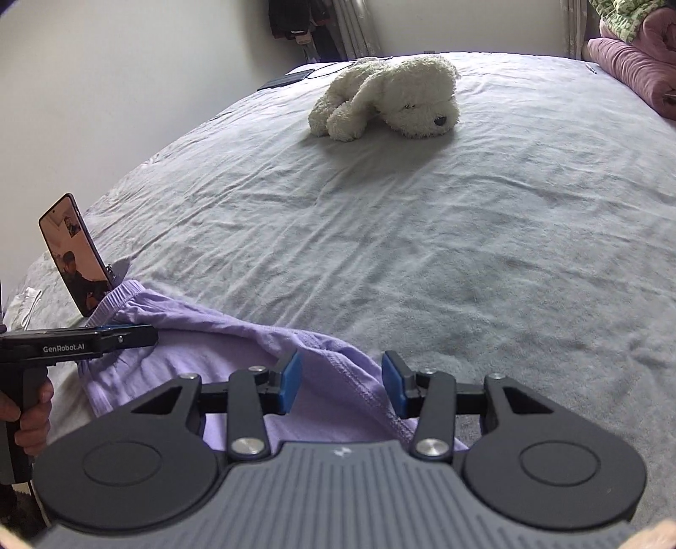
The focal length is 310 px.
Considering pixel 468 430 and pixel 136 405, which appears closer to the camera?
pixel 136 405

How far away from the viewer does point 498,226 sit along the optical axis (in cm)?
24.3

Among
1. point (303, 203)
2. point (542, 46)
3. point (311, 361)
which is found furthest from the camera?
point (542, 46)

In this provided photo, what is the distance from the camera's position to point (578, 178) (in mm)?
259

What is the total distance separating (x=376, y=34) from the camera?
1859mm

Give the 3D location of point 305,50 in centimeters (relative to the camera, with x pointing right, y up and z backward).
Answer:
(-27.1, 183.5, -201.3)

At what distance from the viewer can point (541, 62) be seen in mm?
709

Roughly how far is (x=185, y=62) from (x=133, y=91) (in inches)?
15.63

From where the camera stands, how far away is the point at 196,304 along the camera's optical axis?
0.893 ft

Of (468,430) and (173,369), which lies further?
(173,369)

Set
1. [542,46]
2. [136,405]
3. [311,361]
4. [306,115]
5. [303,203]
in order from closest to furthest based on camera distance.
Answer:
[136,405] < [311,361] < [303,203] < [306,115] < [542,46]

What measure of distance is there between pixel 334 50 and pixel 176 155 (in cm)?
194.0

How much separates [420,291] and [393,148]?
256 millimetres

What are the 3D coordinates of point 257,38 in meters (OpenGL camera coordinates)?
(-0.607, 1.786, -1.748)

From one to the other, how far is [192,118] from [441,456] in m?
2.078

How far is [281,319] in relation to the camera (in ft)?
0.763

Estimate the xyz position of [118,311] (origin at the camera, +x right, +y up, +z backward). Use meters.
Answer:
(-0.224, -0.031, -0.260)

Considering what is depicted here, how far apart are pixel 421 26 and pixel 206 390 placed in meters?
2.557

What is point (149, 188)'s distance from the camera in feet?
2.103

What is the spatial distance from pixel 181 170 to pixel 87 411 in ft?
1.942

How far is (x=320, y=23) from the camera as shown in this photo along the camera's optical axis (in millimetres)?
1768

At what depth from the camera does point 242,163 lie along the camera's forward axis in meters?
0.512

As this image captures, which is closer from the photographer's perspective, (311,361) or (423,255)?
(311,361)
